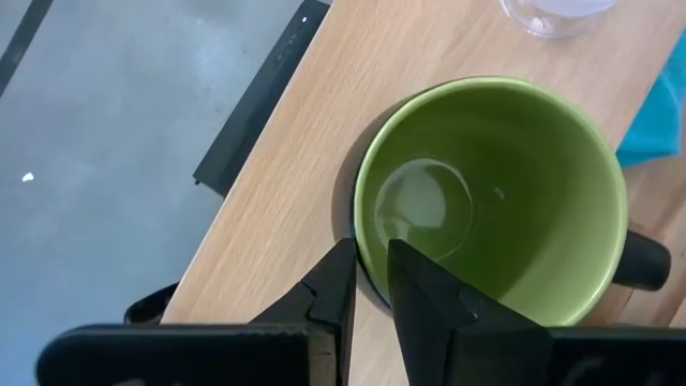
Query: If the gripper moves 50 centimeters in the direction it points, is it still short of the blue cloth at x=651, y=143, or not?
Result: Nope
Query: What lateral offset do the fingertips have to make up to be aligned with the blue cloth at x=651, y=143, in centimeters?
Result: 28.2 to the right
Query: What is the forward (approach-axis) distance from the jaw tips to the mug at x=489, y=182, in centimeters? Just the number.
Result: 6.4
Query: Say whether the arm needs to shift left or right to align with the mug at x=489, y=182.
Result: right
